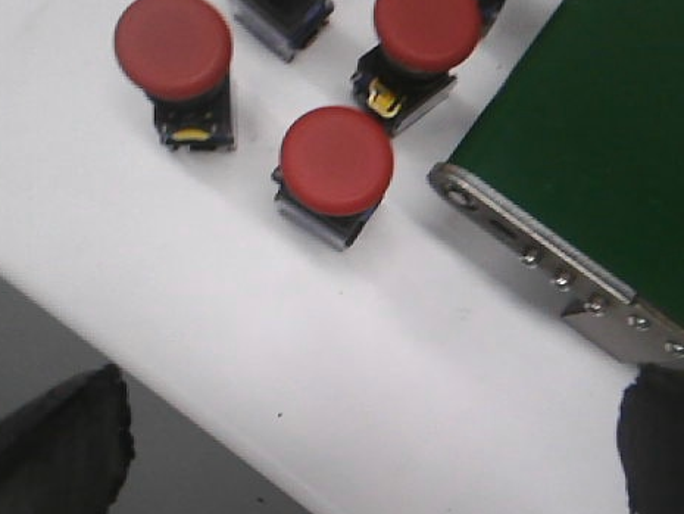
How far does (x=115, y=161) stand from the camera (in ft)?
1.01

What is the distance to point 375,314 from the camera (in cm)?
30.4

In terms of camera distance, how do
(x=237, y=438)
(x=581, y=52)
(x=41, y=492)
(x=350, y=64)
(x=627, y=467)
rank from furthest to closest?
(x=350, y=64)
(x=237, y=438)
(x=581, y=52)
(x=627, y=467)
(x=41, y=492)

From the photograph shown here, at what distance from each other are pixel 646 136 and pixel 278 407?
175 millimetres

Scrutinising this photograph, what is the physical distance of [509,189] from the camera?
0.802ft

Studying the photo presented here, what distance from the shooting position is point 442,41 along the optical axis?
9.71 inches

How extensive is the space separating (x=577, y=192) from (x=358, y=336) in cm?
10.8

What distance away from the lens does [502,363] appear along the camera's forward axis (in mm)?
304

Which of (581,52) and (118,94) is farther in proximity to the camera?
(118,94)

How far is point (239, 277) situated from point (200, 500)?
785 mm

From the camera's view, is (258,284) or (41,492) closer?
(41,492)

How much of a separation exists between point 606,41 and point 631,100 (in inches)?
0.92

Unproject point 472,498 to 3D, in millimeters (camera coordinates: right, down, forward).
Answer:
(54, 98, 294)

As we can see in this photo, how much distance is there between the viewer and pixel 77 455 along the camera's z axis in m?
0.09

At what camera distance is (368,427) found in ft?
0.97

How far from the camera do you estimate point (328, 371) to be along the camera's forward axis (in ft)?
0.98

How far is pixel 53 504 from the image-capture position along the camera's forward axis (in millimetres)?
84

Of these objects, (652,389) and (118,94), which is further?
(118,94)

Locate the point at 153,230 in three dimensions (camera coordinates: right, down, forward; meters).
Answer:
(-0.078, -0.011, 0.304)

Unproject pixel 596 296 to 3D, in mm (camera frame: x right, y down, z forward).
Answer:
(89, 14, 250)

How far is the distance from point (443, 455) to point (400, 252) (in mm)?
86

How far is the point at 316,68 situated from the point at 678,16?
148mm

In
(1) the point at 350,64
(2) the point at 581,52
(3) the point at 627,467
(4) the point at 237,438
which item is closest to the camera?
(3) the point at 627,467
